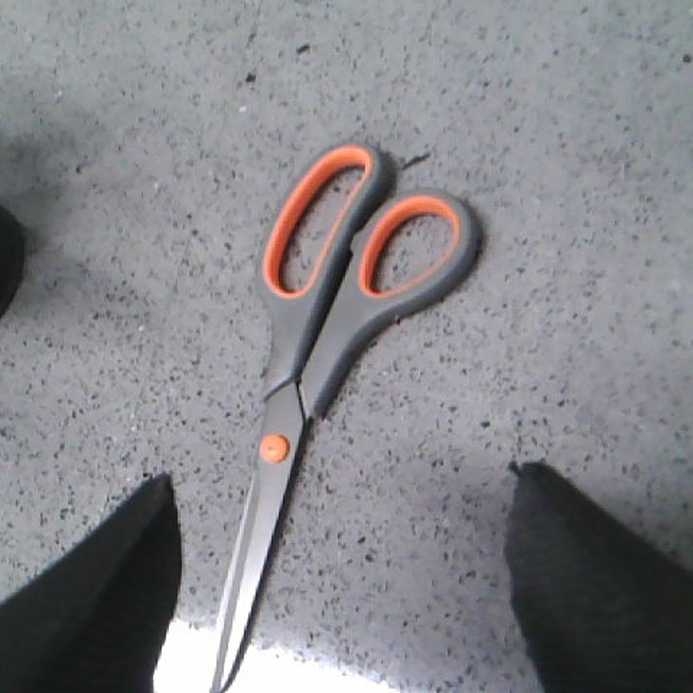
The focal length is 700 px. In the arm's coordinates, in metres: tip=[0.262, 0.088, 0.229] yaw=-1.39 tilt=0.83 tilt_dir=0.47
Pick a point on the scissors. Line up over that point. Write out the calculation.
Scissors: pixel (324, 321)
Where the gripper would land: (466, 580)
Gap right in the picture ≈ -0.041 m
Gap up in the picture ≈ 0.090 m
Picture right, in the arm's axes = (cos(yaw), sin(yaw)) = (cos(-1.39), sin(-1.39)) = (0.180, -0.984)
Picture up, in the arm's axes = (-sin(yaw), cos(yaw)) = (0.984, 0.180)
Move = gap right × picture right + gap up × picture up = -0.041 × (0.180, -0.984) + 0.090 × (0.984, 0.180) = (0.081, 0.057) m
New position = tip + move = (0.262, 0.088) + (0.081, 0.057) = (0.343, 0.145) m
Length of the move = √(0.081² + 0.057²) = 0.099 m
Lined up already (within 0.02 m)? 0.099 ≥ 0.02, so no
